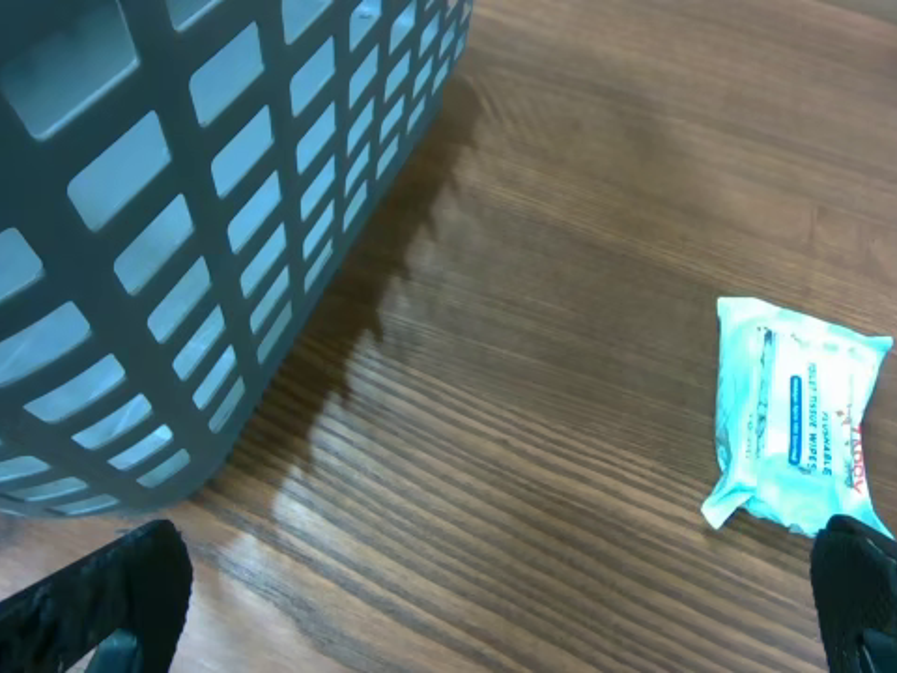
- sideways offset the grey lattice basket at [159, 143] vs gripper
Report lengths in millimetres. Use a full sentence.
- The sideways correction needed to align the end effector with the grey lattice basket at [159, 143] is 72 mm to the left.
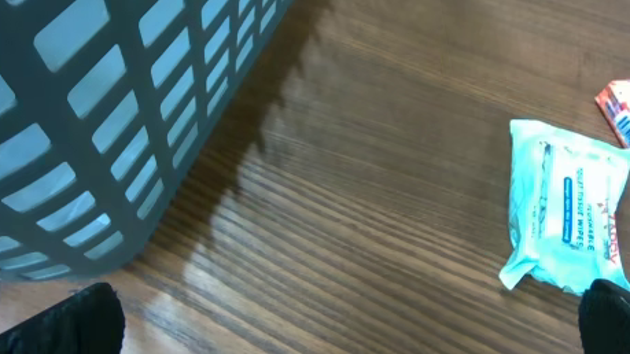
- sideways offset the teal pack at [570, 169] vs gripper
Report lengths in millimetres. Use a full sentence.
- The sideways correction needed to align the end effector with the teal pack at [570, 169] is 136 mm to the right.
